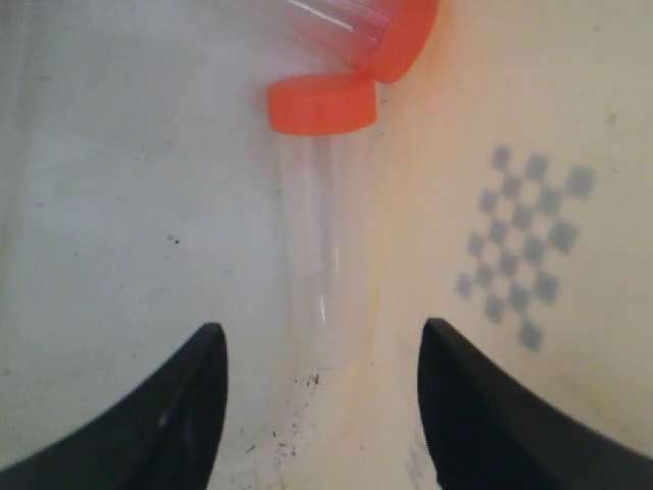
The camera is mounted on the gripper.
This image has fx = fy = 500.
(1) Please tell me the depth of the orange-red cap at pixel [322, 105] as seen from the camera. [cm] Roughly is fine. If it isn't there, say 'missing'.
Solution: 17 cm from the camera.
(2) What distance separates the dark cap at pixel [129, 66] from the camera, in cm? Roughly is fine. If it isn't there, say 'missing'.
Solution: missing
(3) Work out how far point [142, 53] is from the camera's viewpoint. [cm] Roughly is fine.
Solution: Roughly 16 cm from the viewpoint.
